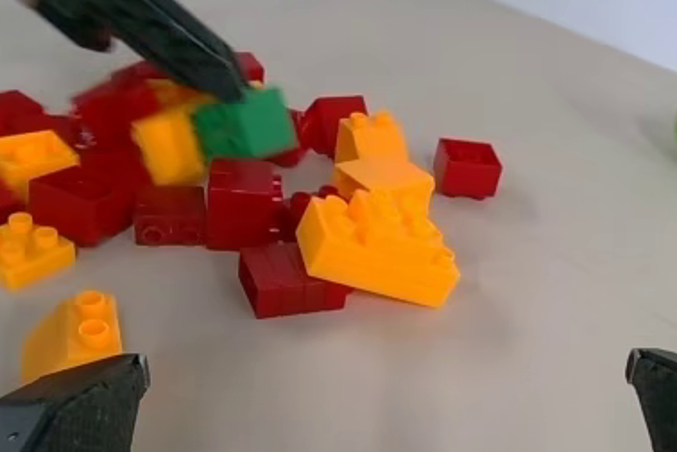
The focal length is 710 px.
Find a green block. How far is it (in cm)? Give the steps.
Location: (251, 128)
Endpoints: (201, 143), (288, 113)
Size in the image = sqrt((288 - 201)**2 + (143 - 113)**2) = 92 px
Physical size ~ 4.2 cm
Distance = focal length * physical size / size in the image = 710 * 4.2 / 92 = 32.4 cm
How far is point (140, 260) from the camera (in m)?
0.300
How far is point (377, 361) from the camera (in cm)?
27.1
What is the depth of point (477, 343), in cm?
28.8
